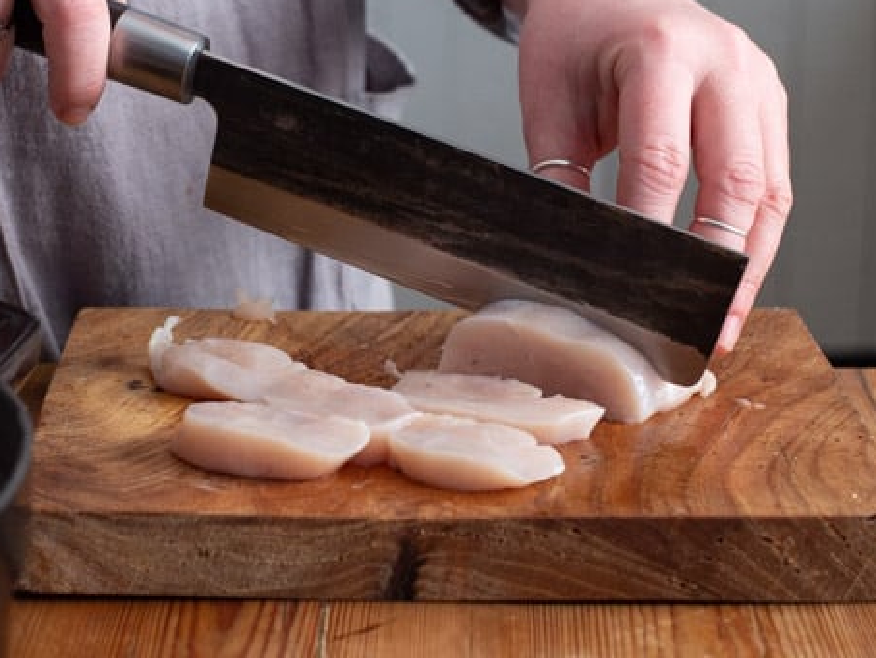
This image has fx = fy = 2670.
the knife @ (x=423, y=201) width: 4 centimeters
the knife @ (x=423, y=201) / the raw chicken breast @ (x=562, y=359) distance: 6 centimeters
